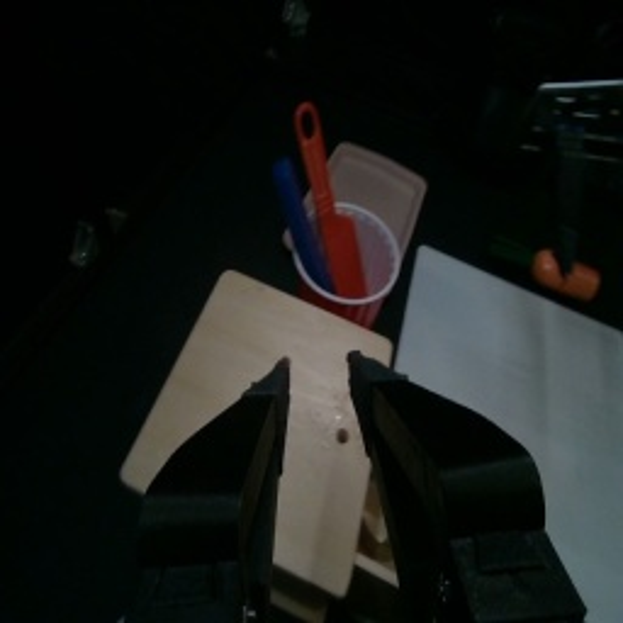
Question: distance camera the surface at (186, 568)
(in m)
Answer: 0.069m, roughly.

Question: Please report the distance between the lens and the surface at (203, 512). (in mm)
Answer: Looks like 70mm.

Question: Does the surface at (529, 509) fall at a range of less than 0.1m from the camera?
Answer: yes

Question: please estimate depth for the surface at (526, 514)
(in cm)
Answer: Approximately 7.2cm.

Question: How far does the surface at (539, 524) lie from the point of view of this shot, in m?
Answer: I'd estimate 0.072m.

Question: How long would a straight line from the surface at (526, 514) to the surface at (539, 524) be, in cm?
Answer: Around 0.3cm, point to point.

